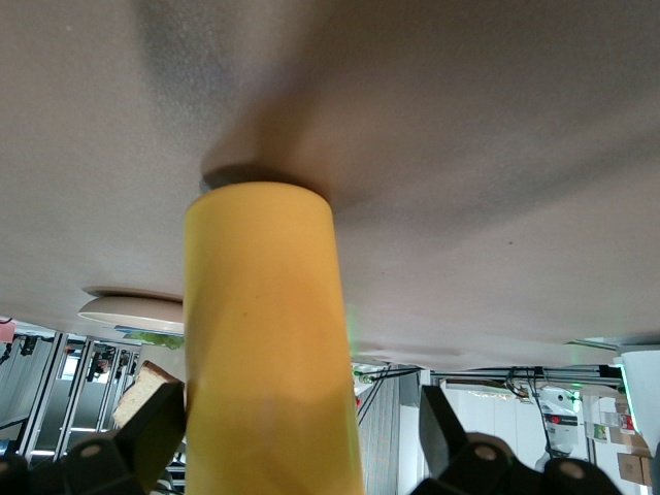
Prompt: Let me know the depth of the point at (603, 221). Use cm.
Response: 16.4 cm

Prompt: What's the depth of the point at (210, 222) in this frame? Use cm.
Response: 14.0 cm

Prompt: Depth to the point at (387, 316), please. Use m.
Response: 0.433 m

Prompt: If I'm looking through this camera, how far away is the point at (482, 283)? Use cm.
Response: 27.2 cm

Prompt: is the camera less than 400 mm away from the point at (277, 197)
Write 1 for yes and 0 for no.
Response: 1

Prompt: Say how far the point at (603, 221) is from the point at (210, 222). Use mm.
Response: 157 mm

